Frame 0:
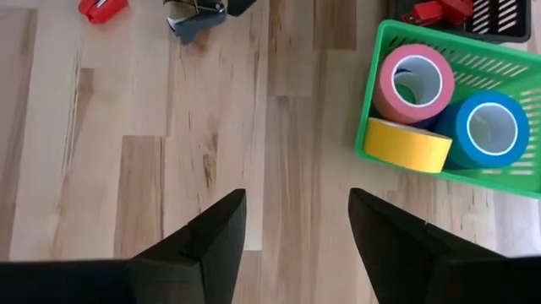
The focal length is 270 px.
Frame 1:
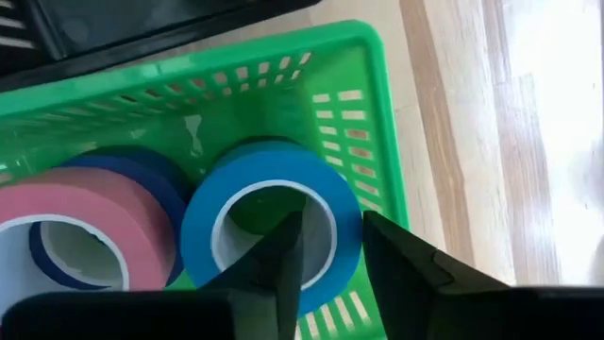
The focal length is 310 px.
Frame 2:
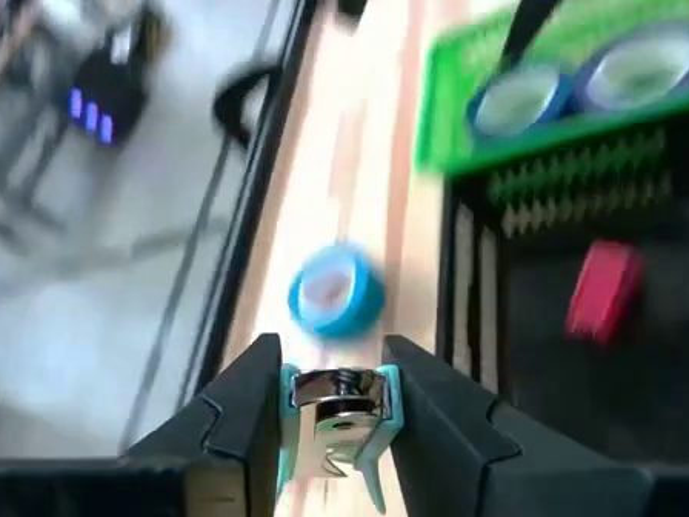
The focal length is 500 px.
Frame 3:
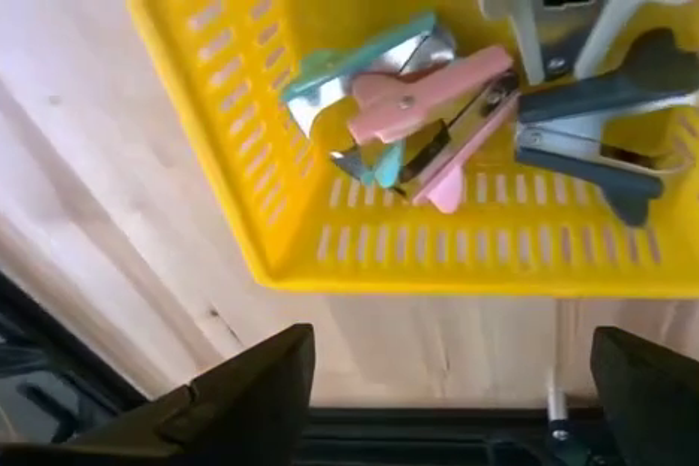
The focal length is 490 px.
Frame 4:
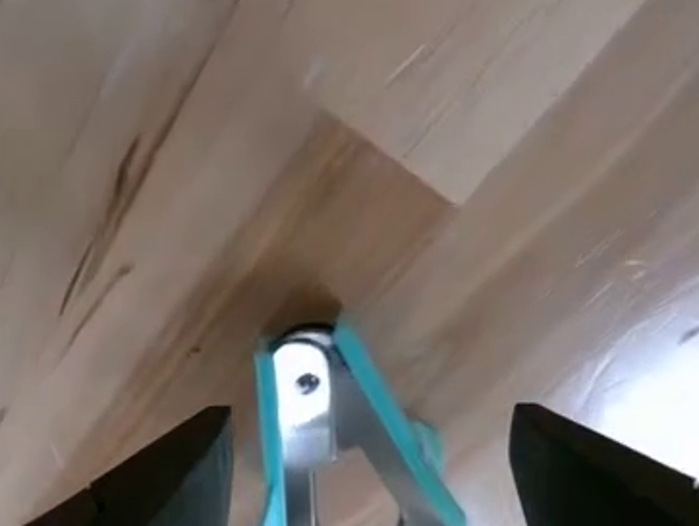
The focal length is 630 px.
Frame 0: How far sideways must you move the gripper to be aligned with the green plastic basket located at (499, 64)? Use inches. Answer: Just about 6.9 in right.
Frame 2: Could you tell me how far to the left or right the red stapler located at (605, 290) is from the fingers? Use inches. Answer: 5.0 in right, roughly.
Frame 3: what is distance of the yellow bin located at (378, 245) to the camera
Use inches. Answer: 6.7 in or so.
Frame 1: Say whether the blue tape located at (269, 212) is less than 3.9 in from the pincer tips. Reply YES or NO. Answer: YES
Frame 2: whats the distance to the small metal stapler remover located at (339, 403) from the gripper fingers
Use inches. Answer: 0.9 in from the fingertips.
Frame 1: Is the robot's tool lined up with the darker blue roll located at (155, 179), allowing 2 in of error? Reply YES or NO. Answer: NO
